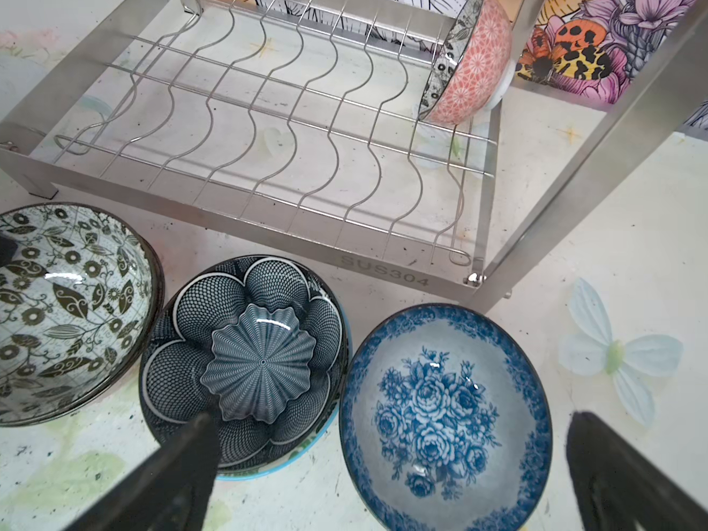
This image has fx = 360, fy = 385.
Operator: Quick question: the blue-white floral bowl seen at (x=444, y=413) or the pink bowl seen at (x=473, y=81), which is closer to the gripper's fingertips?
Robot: the blue-white floral bowl
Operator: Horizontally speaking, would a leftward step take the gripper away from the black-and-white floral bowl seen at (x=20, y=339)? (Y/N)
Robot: N
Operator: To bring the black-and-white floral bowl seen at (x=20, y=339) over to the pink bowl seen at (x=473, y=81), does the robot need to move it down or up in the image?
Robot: up
